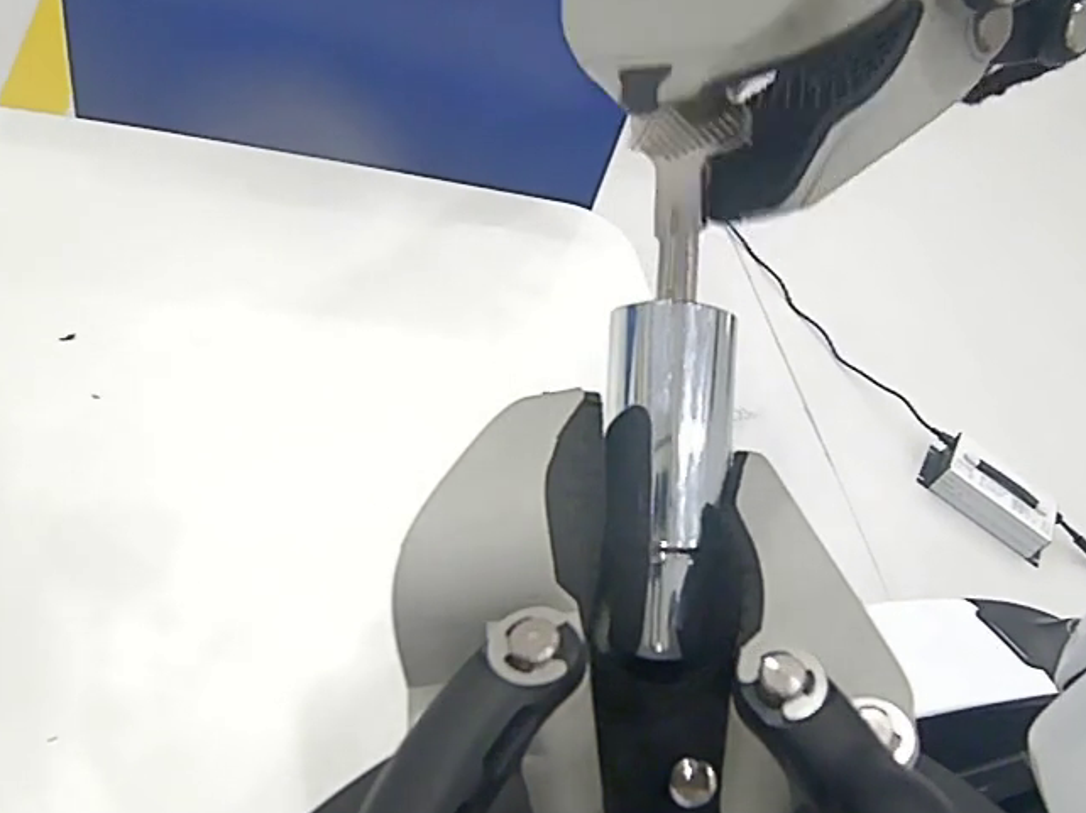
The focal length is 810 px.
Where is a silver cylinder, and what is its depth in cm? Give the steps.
Position in the image: (670, 357)
Edges: (669, 300), (669, 656)
Apparent size = 656 − 300 = 356 px
Real size ≈ 5.0 cm
Depth = focal length × real size ÷ apparent size = 810 × 5.0 ÷ 356 = 11.4 cm
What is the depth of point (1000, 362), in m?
2.037
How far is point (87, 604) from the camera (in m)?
0.332
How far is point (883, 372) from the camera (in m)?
1.802
